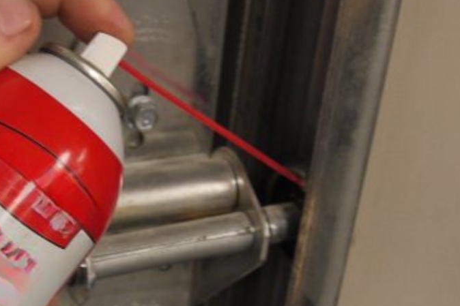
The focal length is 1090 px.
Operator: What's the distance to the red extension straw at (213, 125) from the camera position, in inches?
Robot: 14.5 in
